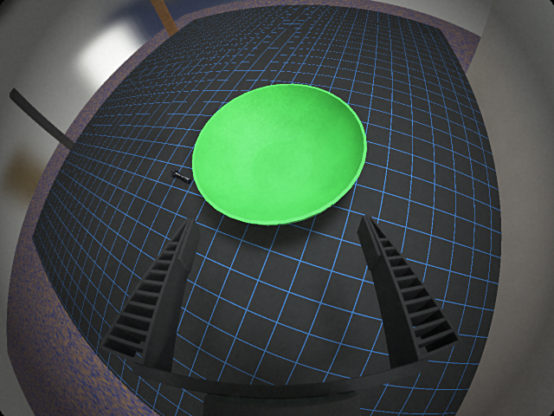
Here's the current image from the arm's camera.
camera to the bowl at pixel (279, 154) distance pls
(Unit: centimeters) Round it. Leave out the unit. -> 28
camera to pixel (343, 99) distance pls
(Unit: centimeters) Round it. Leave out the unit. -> 31
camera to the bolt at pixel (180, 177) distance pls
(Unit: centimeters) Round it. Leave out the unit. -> 29
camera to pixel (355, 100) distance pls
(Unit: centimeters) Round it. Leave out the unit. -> 30
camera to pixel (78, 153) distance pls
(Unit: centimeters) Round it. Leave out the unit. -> 43
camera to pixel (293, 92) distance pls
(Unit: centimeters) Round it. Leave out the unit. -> 26
